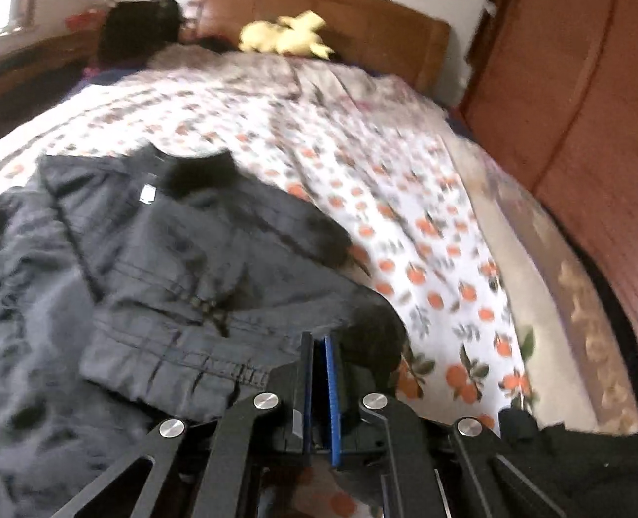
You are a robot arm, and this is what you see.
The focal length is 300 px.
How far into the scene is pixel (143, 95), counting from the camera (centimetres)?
66.9
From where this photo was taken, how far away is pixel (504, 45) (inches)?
34.9
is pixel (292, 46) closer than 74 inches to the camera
Yes
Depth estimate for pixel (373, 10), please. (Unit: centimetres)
121.2
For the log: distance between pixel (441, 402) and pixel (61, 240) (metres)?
0.427
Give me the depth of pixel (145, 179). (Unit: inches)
14.3
